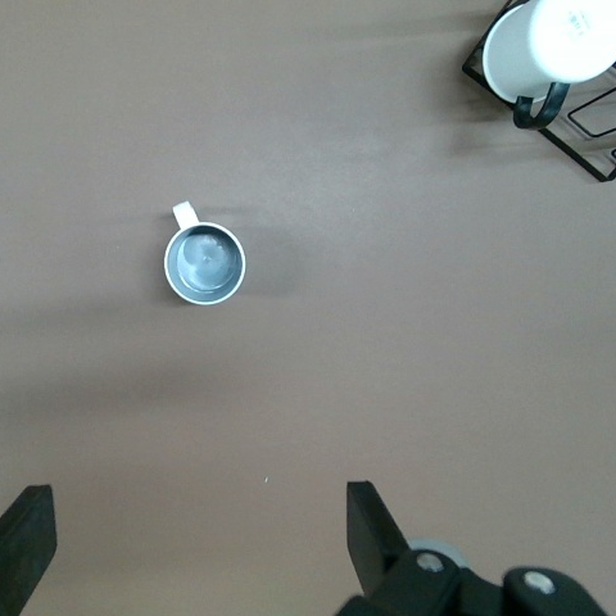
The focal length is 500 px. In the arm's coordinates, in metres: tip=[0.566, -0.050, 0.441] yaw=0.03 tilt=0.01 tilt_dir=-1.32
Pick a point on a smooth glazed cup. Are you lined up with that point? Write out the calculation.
Smooth glazed cup: pixel (204, 262)
Going straight down, the gripper lands at: (222, 312)
Error right in the image ≈ -0.019 m
Error up in the image ≈ 0.062 m
Image right, in the arm's axes = (cos(yaw), sin(yaw)) = (cos(0.03), sin(0.03)) = (1.000, 0.030)
Image up, in the arm's axes = (-sin(yaw), cos(yaw)) = (-0.030, 1.000)
Move = error right * image right + error up * image up = -0.019 * (1.000, 0.030) + 0.062 * (-0.030, 1.000) = (-0.021, 0.061) m
Target = tip + move = (0.566, -0.050) + (-0.021, 0.061) = (0.545, 0.011) m
Length of the move = sqrt((-0.021)^2 + 0.061^2) = 0.065 m
Lined up (within 0.02 m)? 0.065 >= 0.02, so no
